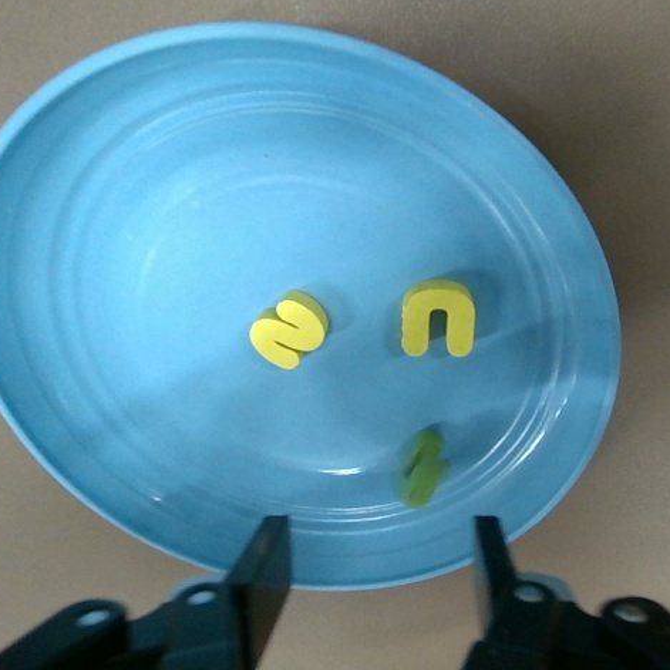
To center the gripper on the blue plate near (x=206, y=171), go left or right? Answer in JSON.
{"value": "left"}
